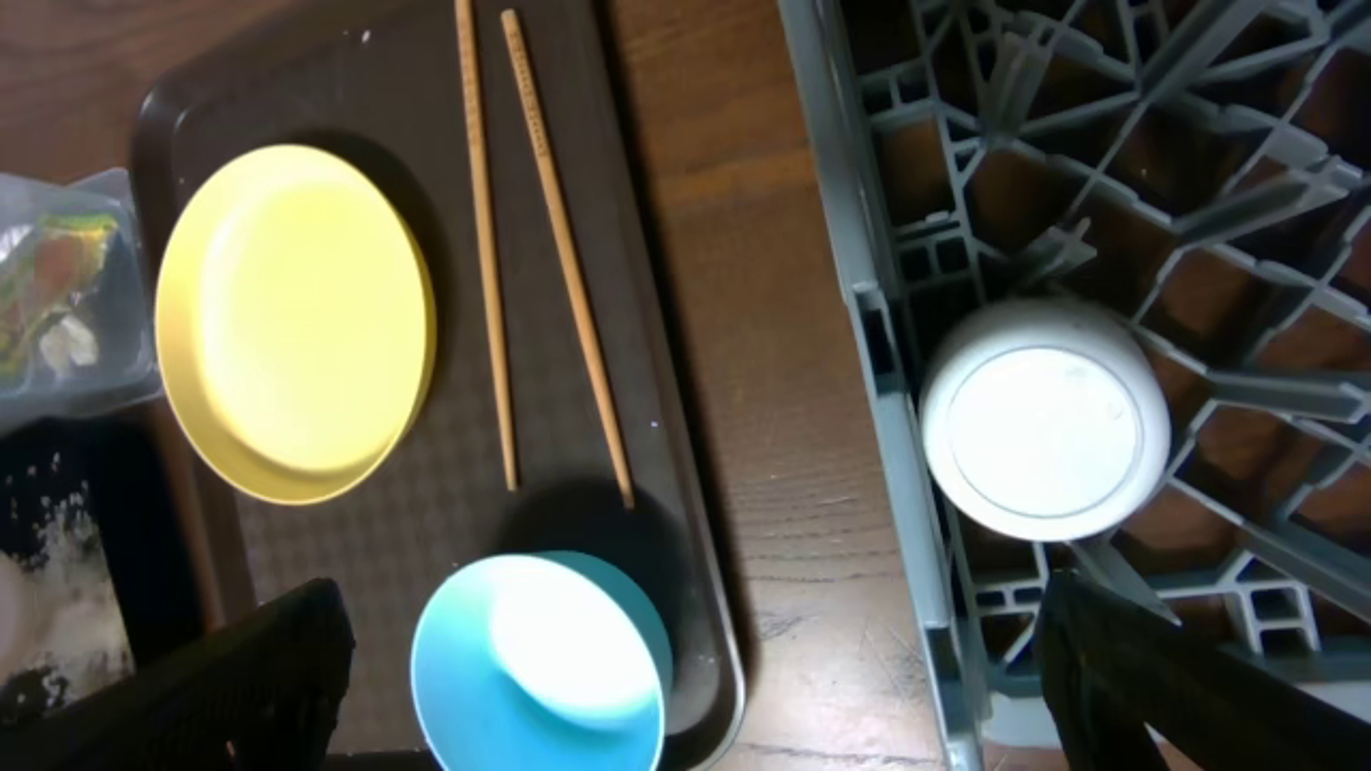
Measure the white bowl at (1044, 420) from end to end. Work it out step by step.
Real span ~ 6.1 cm
Edge pixels: (1045, 300), (1045, 538)
Span in the image = 538 - 300 = 238 px
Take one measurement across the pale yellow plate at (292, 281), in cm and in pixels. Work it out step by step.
Real span ~ 18.4 cm
Edge pixels: (294, 146), (294, 502)
Span in the image = 502 - 146 = 356 px
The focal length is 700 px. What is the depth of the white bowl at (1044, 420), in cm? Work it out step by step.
Distance from the camera = focal length * real span / span in the image = 700 * 6.1 / 238 = 17.9 cm
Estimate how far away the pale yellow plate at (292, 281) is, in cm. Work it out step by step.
Distance from the camera = focal length * real span / span in the image = 700 * 18.4 / 356 = 36.2 cm
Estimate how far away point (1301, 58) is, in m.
0.22
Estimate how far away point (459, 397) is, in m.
0.34
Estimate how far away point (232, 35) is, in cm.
38.2
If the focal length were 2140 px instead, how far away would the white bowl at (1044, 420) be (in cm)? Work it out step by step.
Distance from the camera = focal length * real span / span in the image = 2140 * 6.1 / 238 = 54.8 cm
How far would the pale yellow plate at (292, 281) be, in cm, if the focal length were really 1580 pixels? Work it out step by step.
Distance from the camera = focal length * real span / span in the image = 1580 * 18.4 / 356 = 81.7 cm
